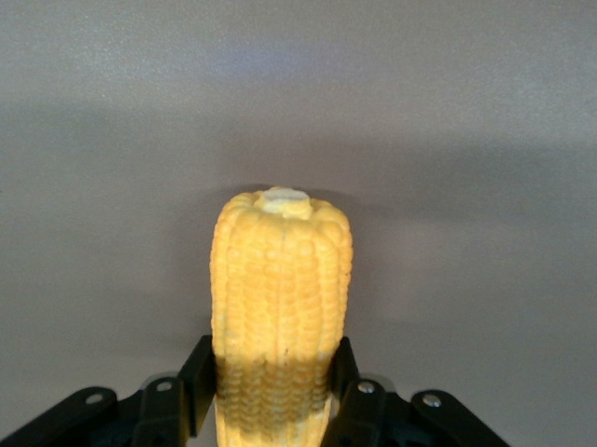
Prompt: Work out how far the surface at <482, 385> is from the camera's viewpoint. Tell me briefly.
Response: The depth of the surface at <482, 385> is 0.175 meters.

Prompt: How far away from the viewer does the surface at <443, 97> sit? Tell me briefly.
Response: The surface at <443, 97> appears at a camera distance of 0.137 meters.

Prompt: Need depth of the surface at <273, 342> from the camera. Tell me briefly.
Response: The surface at <273, 342> lies at roughly 0.120 meters from the camera.

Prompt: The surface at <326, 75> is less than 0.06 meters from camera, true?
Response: no

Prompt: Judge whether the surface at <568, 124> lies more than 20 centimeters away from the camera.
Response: no

